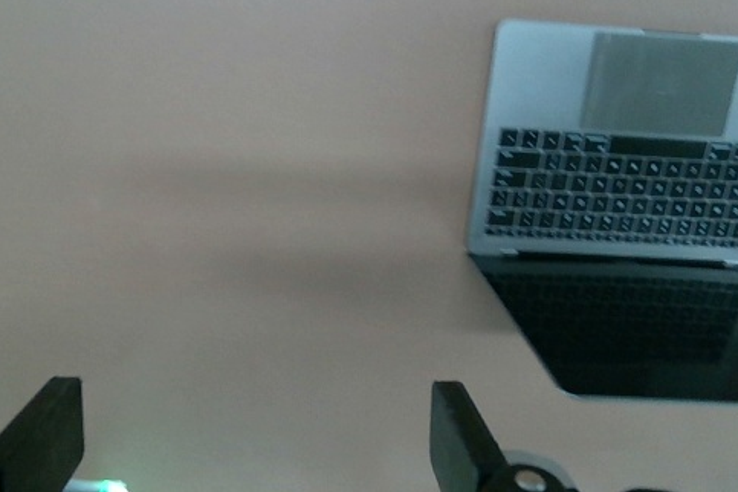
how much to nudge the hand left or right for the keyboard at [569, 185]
25.4 centimeters right.
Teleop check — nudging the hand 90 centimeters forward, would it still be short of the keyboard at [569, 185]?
No.
